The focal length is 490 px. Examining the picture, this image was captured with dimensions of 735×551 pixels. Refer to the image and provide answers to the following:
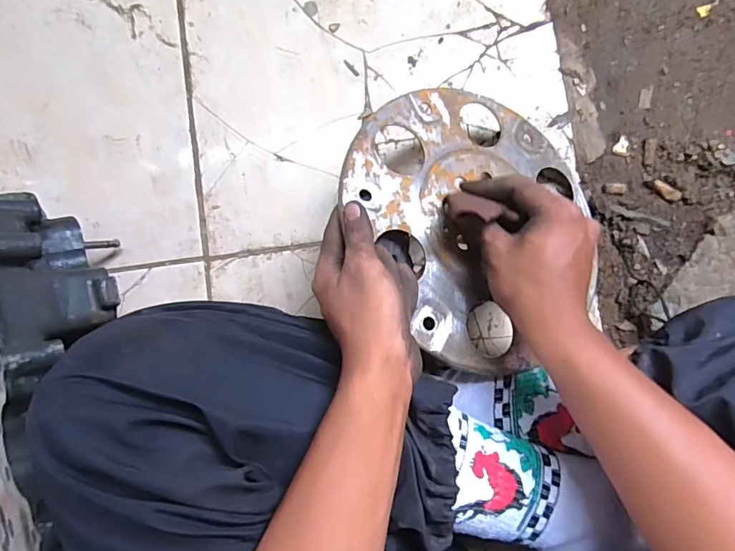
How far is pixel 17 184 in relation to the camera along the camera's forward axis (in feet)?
1.75

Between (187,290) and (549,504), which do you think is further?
(187,290)

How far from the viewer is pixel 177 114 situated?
1.752ft

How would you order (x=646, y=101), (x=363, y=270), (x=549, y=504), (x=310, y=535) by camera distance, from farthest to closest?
(x=646, y=101), (x=549, y=504), (x=363, y=270), (x=310, y=535)

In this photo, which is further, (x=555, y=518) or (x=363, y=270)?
(x=555, y=518)

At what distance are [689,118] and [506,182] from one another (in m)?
0.28

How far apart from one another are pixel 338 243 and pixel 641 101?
1.225 feet

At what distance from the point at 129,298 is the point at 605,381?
0.46 metres

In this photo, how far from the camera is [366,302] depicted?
1.070 ft

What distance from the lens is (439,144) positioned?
0.44 meters

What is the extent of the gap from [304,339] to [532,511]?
0.22 metres

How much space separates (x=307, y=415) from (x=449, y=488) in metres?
0.12

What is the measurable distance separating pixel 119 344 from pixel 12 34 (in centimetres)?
45.8

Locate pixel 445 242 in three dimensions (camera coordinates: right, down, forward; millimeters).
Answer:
(65, -28, 409)

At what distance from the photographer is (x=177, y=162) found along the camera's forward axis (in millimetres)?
530

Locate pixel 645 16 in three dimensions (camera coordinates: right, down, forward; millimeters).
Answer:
(295, -275, 519)

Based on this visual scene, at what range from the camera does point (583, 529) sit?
37.1 centimetres

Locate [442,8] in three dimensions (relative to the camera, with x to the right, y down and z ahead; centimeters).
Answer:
(8.1, -28.9, 52.9)

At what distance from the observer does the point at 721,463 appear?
284mm

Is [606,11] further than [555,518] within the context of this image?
Yes

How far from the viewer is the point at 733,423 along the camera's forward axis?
0.32 m

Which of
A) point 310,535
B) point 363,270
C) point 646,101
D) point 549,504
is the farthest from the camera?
point 646,101

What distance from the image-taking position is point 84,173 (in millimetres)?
534
